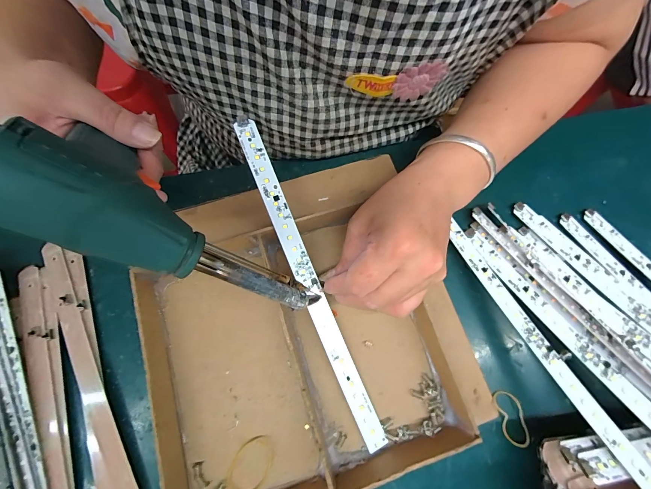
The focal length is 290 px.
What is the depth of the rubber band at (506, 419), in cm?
24.3
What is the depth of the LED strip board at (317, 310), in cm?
23.8
